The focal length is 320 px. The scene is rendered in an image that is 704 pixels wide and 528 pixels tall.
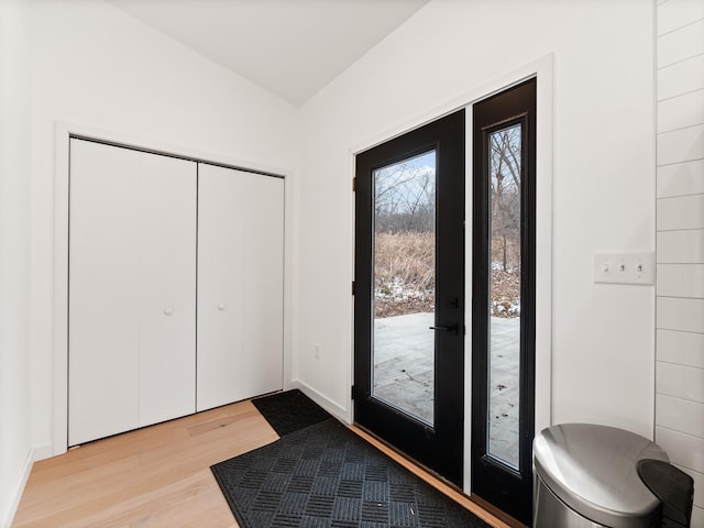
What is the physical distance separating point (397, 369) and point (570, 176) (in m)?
1.50

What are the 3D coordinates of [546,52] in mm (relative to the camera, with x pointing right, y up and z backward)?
(846, 923, -1403)

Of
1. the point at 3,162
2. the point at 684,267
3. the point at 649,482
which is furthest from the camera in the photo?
the point at 3,162

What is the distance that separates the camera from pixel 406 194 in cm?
212

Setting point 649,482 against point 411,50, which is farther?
point 411,50

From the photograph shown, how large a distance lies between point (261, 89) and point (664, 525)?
352 centimetres

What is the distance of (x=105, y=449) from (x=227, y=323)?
43.7 inches

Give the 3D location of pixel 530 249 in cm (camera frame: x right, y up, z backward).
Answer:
(81, 7, -146)

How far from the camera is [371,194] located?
2350 millimetres

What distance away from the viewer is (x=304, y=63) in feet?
8.48

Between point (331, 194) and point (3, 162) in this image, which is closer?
point (3, 162)

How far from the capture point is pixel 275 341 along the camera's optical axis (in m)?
3.06

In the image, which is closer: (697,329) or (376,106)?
(697,329)

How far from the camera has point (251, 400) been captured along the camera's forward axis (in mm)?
2885

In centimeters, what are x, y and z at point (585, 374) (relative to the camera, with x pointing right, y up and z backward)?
(93, -44, -129)

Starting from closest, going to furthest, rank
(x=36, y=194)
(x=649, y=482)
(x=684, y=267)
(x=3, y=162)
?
1. (x=649, y=482)
2. (x=684, y=267)
3. (x=3, y=162)
4. (x=36, y=194)

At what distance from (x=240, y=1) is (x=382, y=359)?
2540mm

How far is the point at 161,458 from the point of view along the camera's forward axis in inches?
81.3

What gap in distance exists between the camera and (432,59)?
190 centimetres

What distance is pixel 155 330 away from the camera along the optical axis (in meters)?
2.43

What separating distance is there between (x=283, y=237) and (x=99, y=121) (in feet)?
5.12

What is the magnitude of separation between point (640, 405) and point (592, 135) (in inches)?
40.3

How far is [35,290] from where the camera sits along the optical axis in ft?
6.51
